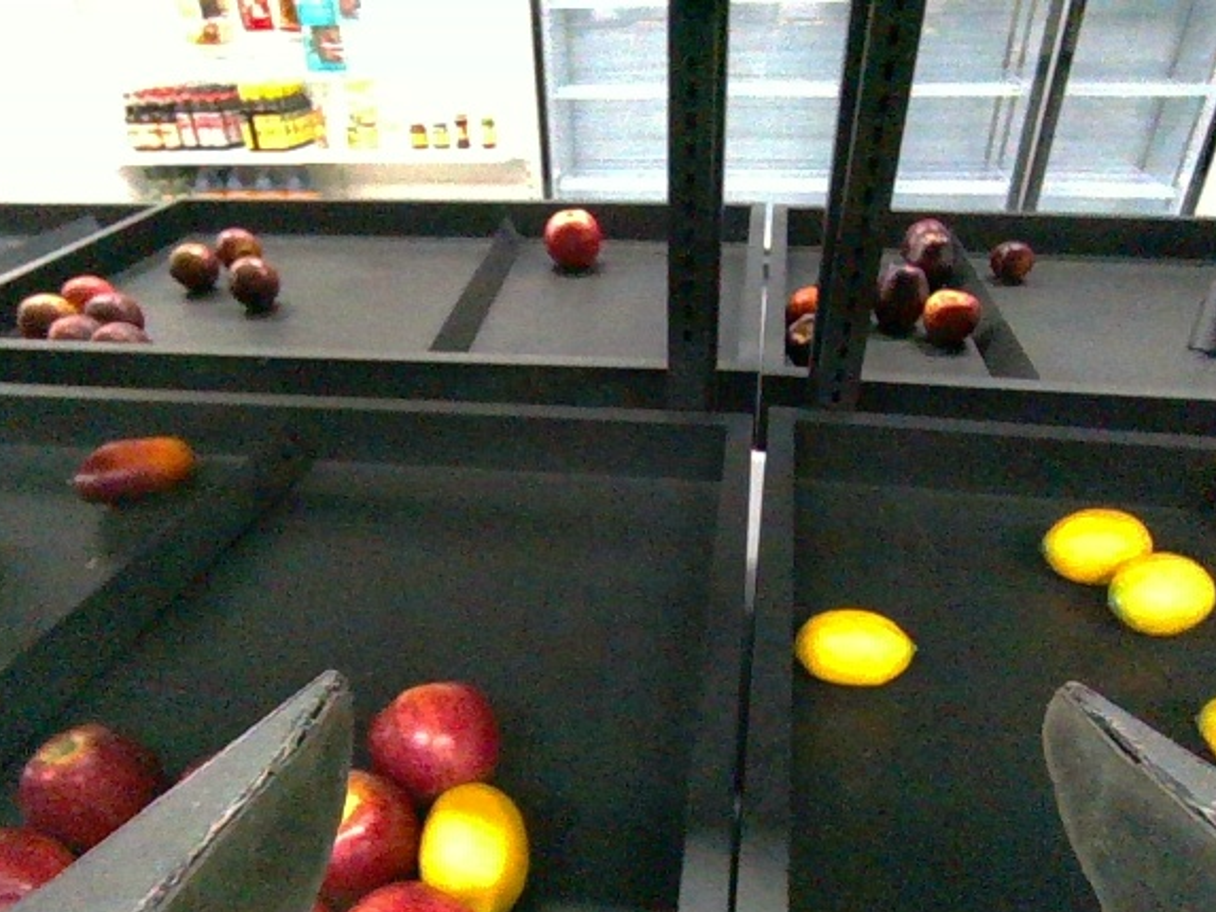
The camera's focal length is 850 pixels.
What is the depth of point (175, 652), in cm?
70.2
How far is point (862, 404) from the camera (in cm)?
98.0
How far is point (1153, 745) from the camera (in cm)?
8.6
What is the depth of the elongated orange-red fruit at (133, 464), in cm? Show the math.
True size ≈ 6.2 cm
Edges: (131, 440), (137, 497)
Apparent size = sqrt((137 - 131)^2 + (497 - 440)^2) = 57 px
Distance = focal length * true size / apparent size = 850 * 6.2 / 57 = 92.5 cm
